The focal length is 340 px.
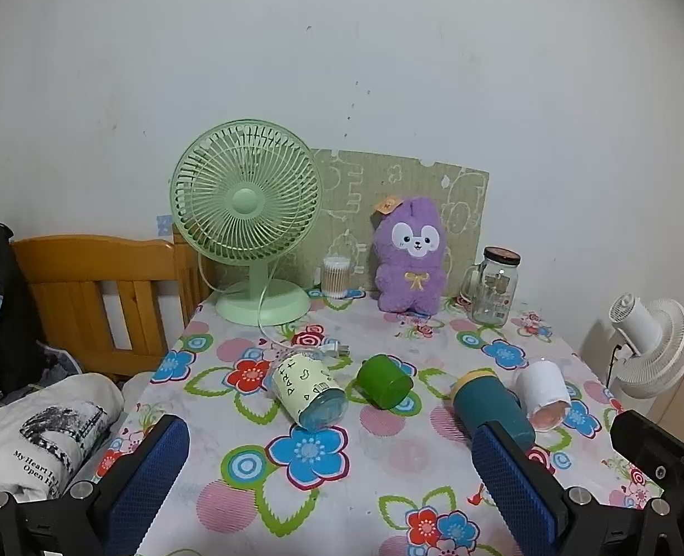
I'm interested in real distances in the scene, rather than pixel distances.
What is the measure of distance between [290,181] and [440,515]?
43.1 cm

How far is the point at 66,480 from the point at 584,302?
1.173 m

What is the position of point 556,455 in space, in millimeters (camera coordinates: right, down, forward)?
(258, 199, 304)

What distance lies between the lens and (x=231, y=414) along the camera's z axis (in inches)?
13.89

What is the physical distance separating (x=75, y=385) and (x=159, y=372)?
0.972 feet

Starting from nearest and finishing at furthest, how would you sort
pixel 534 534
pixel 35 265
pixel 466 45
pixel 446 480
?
1. pixel 534 534
2. pixel 446 480
3. pixel 466 45
4. pixel 35 265

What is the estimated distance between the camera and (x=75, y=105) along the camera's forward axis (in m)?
0.525

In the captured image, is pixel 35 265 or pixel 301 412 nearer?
pixel 301 412

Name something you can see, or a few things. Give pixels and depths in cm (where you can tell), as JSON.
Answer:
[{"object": "purple plush toy", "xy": [414, 259], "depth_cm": 60.6}, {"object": "glass jar", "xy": [494, 286]}, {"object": "cotton-swab jar", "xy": [335, 276], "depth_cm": 66.5}, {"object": "floral tablecloth", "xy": [325, 493], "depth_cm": 26.5}, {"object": "teal cup", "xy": [491, 404], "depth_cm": 32.3}, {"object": "green desk fan", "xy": [244, 220], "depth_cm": 44.8}]

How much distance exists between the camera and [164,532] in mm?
198

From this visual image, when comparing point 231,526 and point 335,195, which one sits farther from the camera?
point 335,195

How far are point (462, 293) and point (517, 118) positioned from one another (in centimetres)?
41.5

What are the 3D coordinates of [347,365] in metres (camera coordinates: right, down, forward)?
(0.009, 0.122, 0.465)

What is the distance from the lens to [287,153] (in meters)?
0.440

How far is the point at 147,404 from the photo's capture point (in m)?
0.346

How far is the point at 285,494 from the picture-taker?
261 mm

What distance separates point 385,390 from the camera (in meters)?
0.366

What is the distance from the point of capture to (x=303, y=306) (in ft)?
1.995
